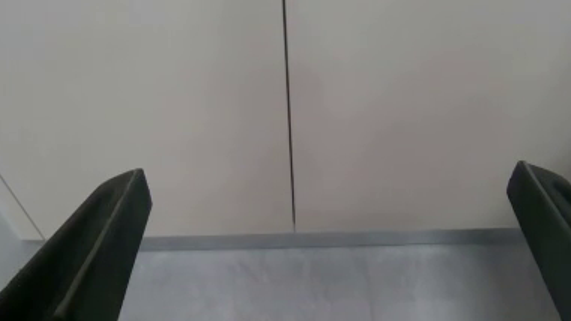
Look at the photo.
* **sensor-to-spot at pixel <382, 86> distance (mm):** 544
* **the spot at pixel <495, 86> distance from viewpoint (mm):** 543
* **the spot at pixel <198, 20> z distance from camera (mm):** 489
